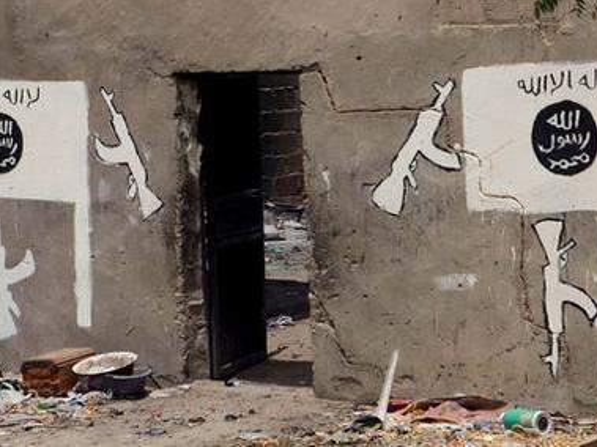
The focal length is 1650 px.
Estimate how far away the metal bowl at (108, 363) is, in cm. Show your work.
Edge pixels: (72, 367), (137, 359)
Physical size ~ 39.0 cm
Apparent size = sqrt((137 - 72)**2 + (367 - 359)**2) = 65 px
Depth = focal length * physical size / apparent size = 1650 * 39.0 / 65 = 990.0 cm
